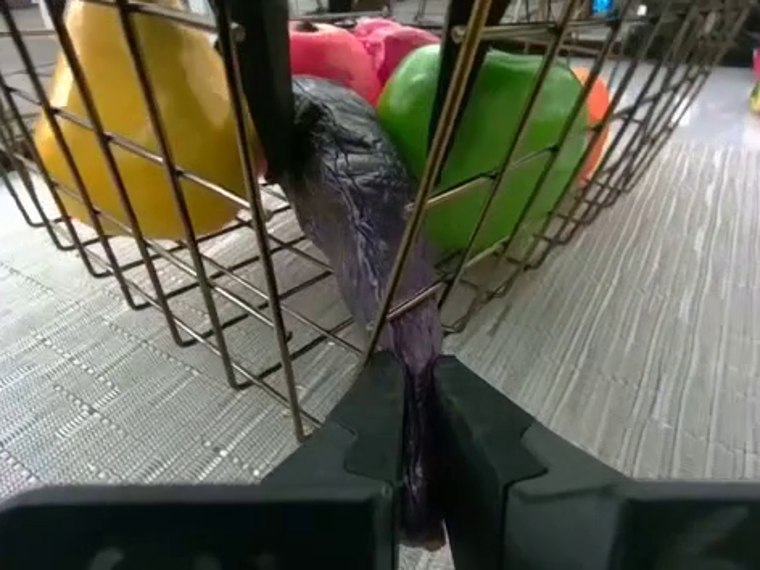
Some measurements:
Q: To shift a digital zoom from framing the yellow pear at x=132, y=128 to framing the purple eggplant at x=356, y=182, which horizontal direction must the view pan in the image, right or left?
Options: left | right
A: right
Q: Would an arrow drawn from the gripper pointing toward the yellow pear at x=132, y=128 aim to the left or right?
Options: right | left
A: left
